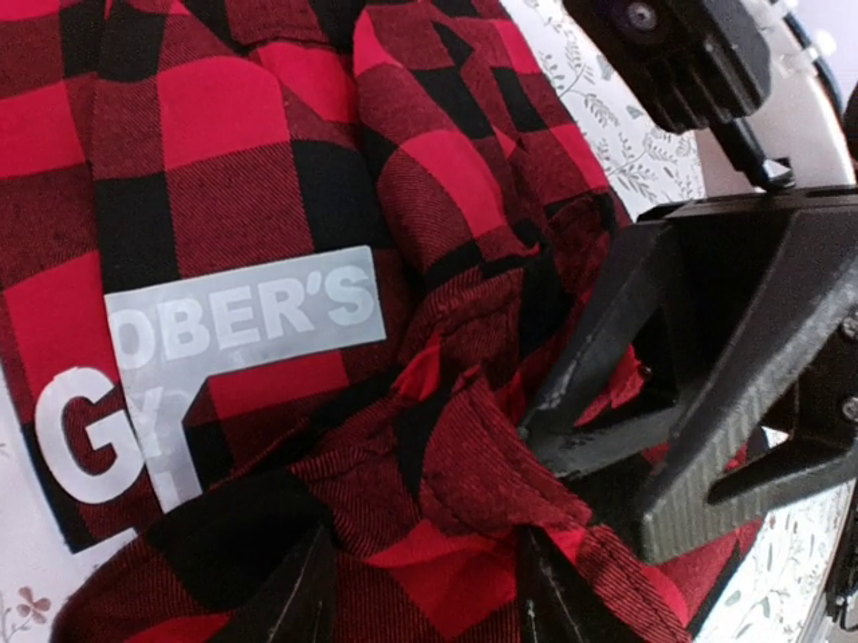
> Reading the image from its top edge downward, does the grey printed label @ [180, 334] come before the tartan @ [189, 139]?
no
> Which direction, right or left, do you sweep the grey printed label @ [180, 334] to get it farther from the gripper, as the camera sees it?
left
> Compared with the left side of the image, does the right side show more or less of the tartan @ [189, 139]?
less
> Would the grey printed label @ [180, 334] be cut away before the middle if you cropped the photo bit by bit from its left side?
yes
